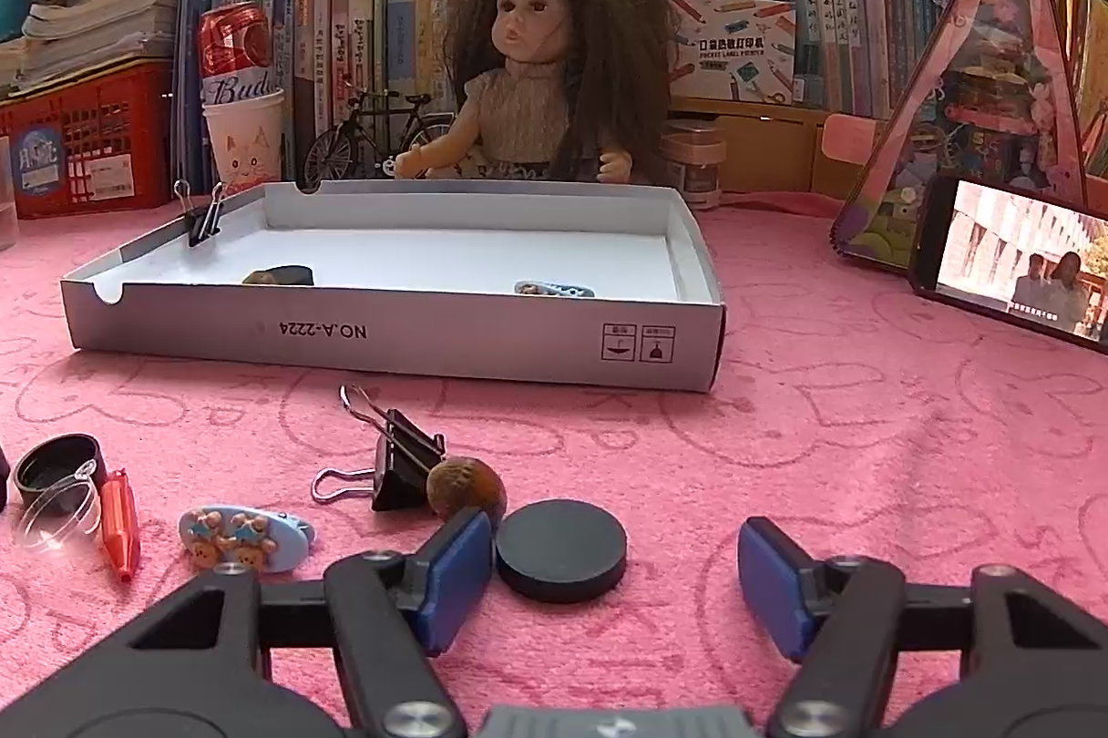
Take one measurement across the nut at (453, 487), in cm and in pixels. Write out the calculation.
Actual size ≈ 2.2 cm
Edge pixels: (425, 484), (506, 493)
Apparent size = √((506 − 425)² + (493 − 484)²) = 81 px
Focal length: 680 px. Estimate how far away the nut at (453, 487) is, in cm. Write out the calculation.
Distance = focal length × actual size ÷ apparent size = 680 × 2.2 ÷ 81 = 18.5 cm
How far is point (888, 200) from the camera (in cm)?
41.8
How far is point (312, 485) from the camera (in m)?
0.19
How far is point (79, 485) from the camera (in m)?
0.15
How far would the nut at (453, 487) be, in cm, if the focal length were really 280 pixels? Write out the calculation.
Distance = focal length × actual size ÷ apparent size = 280 × 2.2 ÷ 81 = 7.6 cm
